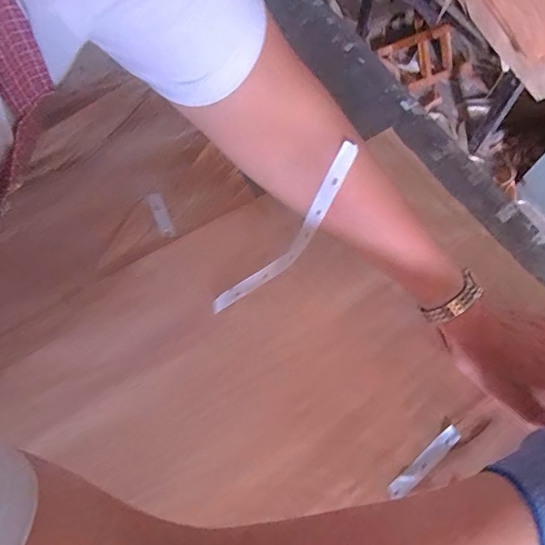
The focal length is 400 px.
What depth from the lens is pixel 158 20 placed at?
222 mm

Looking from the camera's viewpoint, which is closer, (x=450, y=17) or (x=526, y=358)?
(x=526, y=358)

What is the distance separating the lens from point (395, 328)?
1.297 ft

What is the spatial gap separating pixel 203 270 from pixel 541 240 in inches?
15.22

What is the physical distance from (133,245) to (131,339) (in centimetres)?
11.3

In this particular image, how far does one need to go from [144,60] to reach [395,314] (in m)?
0.303

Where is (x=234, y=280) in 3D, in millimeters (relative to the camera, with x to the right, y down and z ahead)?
(-39, 8, 405)

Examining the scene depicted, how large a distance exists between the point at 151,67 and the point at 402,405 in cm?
33.5

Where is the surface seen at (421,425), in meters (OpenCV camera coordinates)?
(0.134, 0.137, 0.358)

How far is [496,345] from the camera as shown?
36.4cm

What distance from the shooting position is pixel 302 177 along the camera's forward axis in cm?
31.7

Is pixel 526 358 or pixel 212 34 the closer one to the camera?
pixel 212 34

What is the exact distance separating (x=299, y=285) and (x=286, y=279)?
14 millimetres

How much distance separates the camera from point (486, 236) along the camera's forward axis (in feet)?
1.500

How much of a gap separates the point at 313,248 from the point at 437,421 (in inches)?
7.78

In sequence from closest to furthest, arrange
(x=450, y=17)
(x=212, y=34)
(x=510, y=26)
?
(x=212, y=34) < (x=510, y=26) < (x=450, y=17)

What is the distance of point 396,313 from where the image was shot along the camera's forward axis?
39.9 centimetres

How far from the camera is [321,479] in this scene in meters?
0.334

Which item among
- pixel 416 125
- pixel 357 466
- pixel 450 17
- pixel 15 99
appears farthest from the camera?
pixel 450 17

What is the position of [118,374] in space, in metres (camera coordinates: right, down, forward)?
(-0.143, 0.095, 0.373)

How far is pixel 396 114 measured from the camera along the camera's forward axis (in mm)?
539

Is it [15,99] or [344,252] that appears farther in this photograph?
[344,252]

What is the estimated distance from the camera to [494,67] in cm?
161.8
